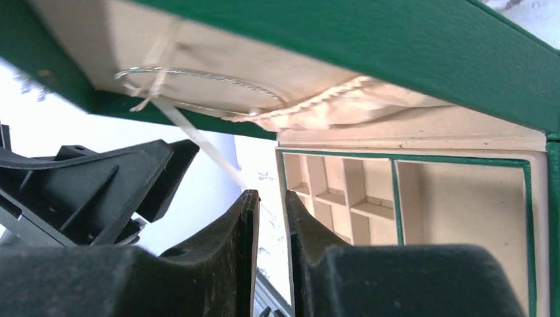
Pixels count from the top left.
Query: Point 228,218 vs point 332,130: is the first one farther from the camera? (yes/no)
Result: no
Query: Determine whether point 135,204 is positioned at a distance of less than 4.4 in from the camera. (yes/no)
Result: no
Query: what is distance of point 201,154 to the camera
Result: About 25.8 in.
Query: Which object, point 533,254 or point 177,219, has more distance to the camera?
Result: Point 177,219, by depth.
Query: Give me the range from the camera to point 24,197.
Result: Depth: 6.8 in.
